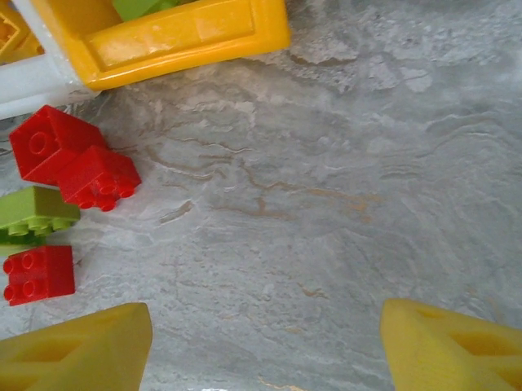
- Would packing the red brick at (37,274) away shrink the tally of items left of the gripper in the camera's view?
A. no
B. yes
- B
- Suppose the wrist-camera picture is spun 180 degrees. Of the green brick at (33,213) or the red brick at (37,274), which ends up closer to the image's bottom?
A. the red brick
B. the green brick
- B
- If horizontal pixel positions are counted from the image's left edge, is the green brick at (33,213)'s value smaller or larger than the gripper's?
A. smaller
B. larger
- A
